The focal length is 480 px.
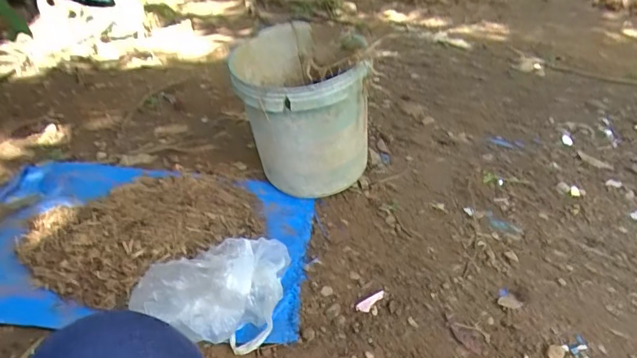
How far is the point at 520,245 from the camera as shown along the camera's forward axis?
41.75 inches

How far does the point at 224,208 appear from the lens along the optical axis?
1.040 metres

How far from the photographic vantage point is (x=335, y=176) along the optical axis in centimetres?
111.7

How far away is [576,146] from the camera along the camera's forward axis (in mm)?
1460

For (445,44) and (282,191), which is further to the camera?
(445,44)

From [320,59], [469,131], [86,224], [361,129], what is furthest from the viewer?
[469,131]

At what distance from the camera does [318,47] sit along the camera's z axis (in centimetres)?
116.2

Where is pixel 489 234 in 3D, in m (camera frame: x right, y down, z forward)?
(0.382, 0.124, 1.076)

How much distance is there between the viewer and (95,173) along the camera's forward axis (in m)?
1.161

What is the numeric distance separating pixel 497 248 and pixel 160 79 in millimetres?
1577

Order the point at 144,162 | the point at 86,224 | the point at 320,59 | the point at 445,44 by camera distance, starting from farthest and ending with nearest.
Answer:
the point at 445,44, the point at 144,162, the point at 320,59, the point at 86,224

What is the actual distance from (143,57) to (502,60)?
1.779 m

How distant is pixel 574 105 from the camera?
1.738 m

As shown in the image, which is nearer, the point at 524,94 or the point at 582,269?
the point at 582,269

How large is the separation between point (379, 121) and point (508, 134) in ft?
1.312

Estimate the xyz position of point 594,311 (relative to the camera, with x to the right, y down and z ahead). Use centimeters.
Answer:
(52.0, 24.9, 90.5)

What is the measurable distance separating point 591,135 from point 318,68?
0.979 m

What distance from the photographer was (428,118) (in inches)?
60.49

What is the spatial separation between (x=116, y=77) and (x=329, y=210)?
1.368m

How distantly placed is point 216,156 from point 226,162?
0.050 metres

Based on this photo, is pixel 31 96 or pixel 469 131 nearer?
pixel 469 131

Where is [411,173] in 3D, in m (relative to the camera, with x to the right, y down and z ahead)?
(0.242, -0.013, 1.251)

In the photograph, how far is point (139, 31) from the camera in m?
2.641
